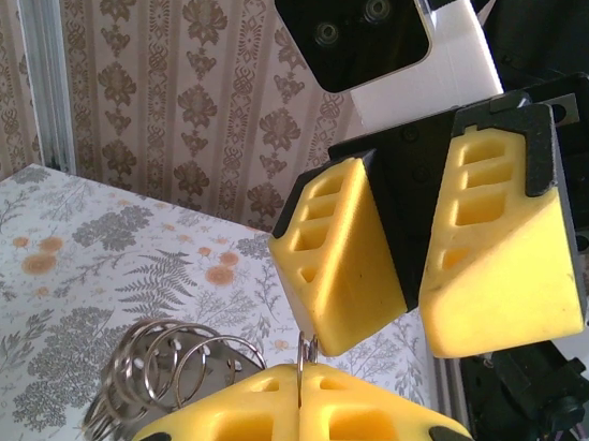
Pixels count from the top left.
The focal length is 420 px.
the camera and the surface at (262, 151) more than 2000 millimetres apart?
No.
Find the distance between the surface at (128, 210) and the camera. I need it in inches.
26.7 inches.
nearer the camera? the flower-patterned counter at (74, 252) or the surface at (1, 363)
The surface at (1, 363).
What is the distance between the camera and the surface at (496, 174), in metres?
0.102 metres.
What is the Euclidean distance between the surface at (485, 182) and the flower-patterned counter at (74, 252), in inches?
23.3 inches.
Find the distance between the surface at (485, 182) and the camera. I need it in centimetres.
10.4 centimetres.
